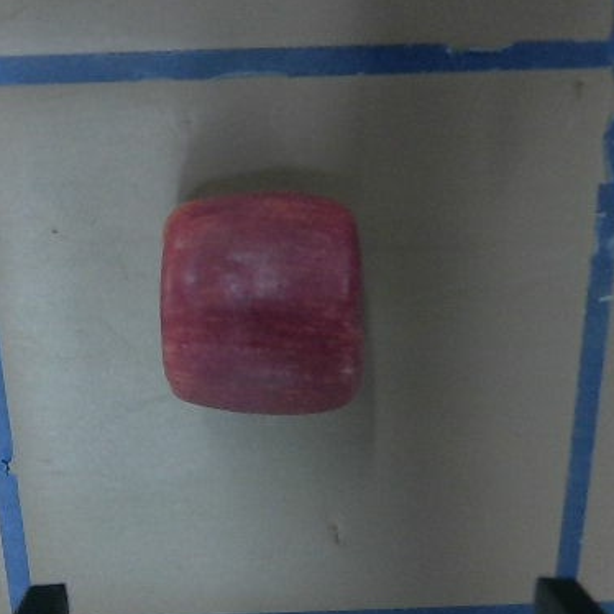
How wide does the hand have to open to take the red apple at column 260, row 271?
6.4 cm, roughly.
